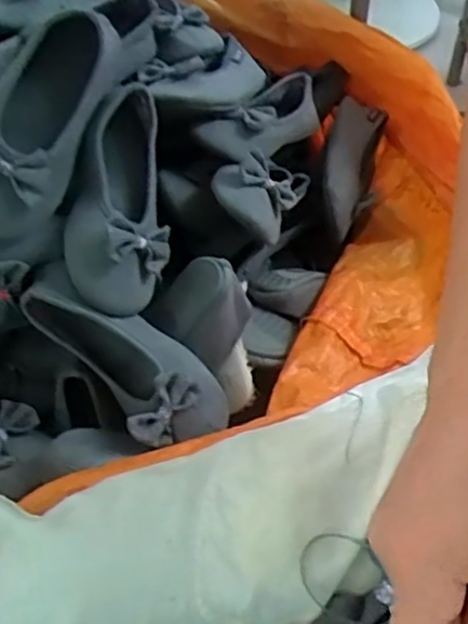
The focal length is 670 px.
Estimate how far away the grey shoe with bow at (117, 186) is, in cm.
66.4
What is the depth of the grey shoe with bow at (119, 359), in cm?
63.6
